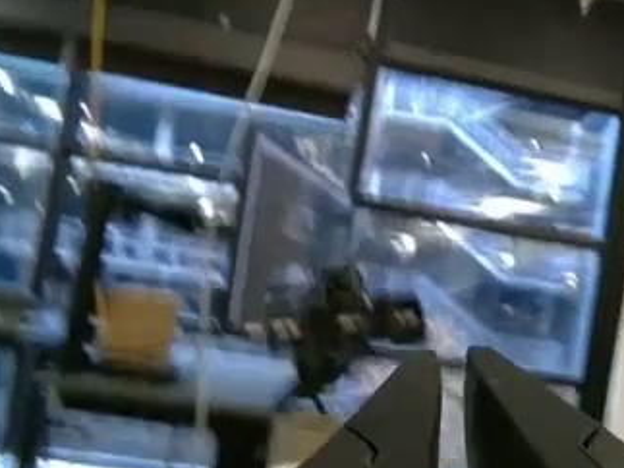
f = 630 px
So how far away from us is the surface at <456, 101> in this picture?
Roughly 3.520 metres.

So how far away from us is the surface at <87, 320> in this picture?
Roughly 1.312 metres.

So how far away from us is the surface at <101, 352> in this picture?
Roughly 1.384 metres.

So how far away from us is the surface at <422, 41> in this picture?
Roughly 3.487 metres.

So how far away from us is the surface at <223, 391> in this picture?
Roughly 1.286 metres.

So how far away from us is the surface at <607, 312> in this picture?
Roughly 0.778 metres.

